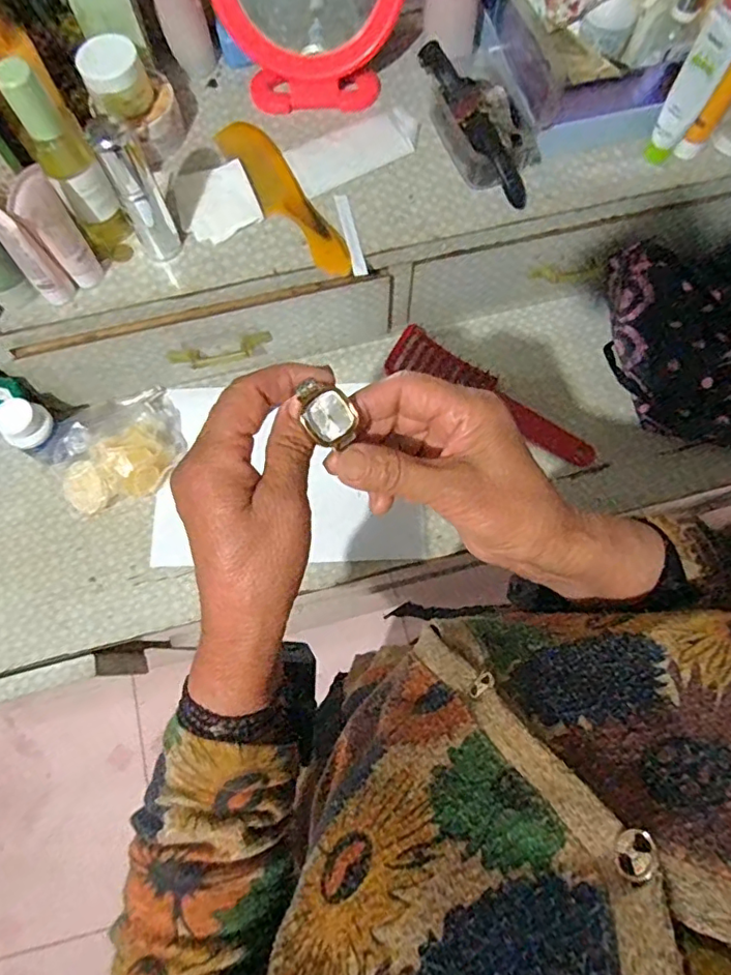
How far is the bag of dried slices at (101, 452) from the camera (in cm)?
63.6
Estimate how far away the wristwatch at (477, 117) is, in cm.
55.7
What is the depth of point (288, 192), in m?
0.561
